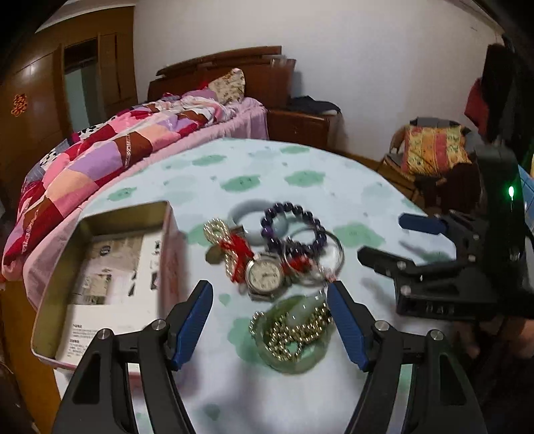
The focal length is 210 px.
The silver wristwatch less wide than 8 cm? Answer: Yes
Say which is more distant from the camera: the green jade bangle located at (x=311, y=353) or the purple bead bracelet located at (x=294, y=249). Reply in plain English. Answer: That would be the purple bead bracelet.
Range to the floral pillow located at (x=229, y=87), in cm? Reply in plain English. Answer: Its depth is about 142.5 cm.
